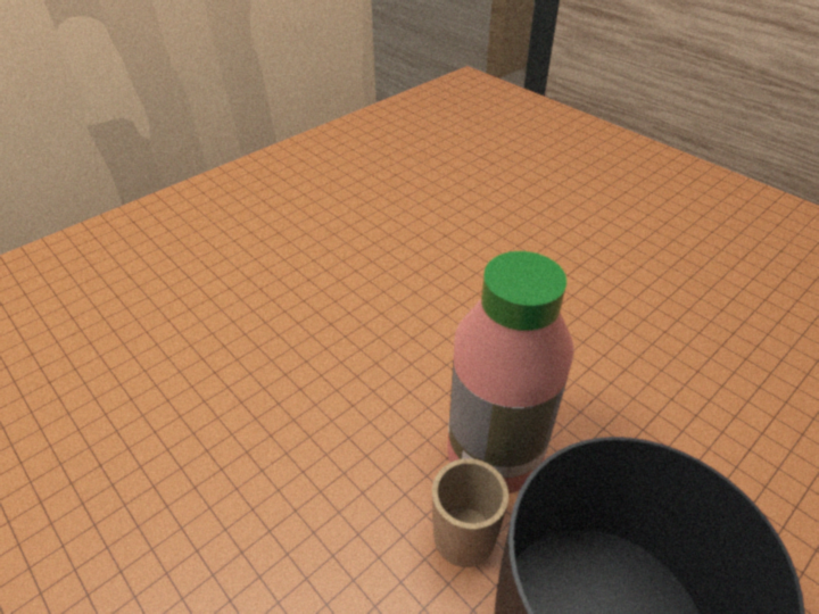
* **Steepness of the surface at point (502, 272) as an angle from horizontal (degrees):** 0
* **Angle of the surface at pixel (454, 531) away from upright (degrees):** 0
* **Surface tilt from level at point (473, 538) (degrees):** 89
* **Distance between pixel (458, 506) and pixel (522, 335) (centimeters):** 9.8
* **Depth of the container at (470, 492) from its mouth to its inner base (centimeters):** 3.6
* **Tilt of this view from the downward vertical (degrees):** 46
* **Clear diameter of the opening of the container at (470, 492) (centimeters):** 2.6
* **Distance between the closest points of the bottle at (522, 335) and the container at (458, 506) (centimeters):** 0.9
